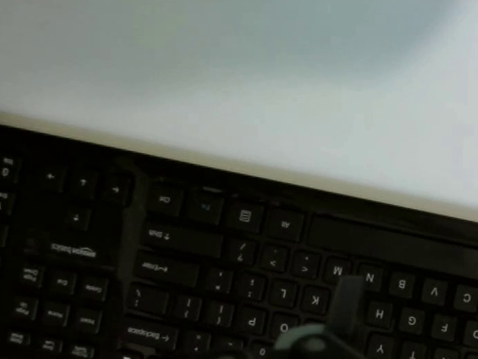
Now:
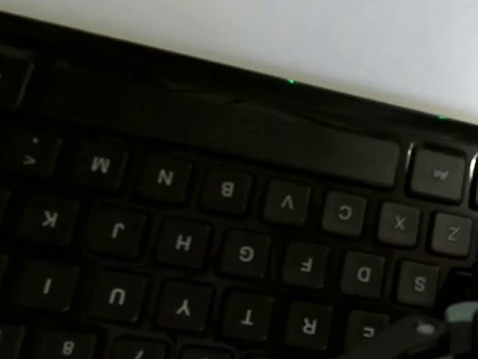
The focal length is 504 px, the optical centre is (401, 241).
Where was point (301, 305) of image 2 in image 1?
[441, 350]
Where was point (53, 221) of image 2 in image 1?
[317, 301]
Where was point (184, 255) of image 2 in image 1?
[380, 320]
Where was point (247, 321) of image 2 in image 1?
[412, 357]
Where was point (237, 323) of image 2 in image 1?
[407, 358]
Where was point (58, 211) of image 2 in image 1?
[319, 296]
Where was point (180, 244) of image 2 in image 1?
[378, 314]
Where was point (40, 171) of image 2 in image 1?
[310, 275]
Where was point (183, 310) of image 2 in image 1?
[379, 350]
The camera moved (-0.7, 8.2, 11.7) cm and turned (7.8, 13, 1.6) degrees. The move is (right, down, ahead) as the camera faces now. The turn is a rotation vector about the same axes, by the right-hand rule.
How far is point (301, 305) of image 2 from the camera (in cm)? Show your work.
Match in image 1: (441, 350)
Lens distortion: small
With the camera's turn undone = (441, 350) rotated by (-7.8, -13, -1.6) degrees = (329, 426)
Shift in y = 426 - 305 = 121 px
Pixels from centre = 426 - 241 = 185 px
Depth = (focal length × move down - pixels from centre × move ahead) / shift = (504 × 8.2 - 185 × 11.7) / 121 = (4132.8 - 2164.5) / 121 = 1968.3 / 121 = 16.3 cm
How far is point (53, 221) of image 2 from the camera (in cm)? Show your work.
Match in image 1: (317, 301)
Lens distortion: small
With the camera's turn undone = (317, 301) rotated by (-7.8, -13, -1.6) degrees = (191, 383)
Shift in y = 383 - 221 = 162 px
Pixels from centre = 383 - 241 = 142 px
Depth = (focal length × move down - pixels from centre × move ahead) / shift = (504 × 8.2 - 142 × 11.7) / 162 = (4132.8 - 1661.4) / 162 = 2471.4 / 162 = 15.3 cm
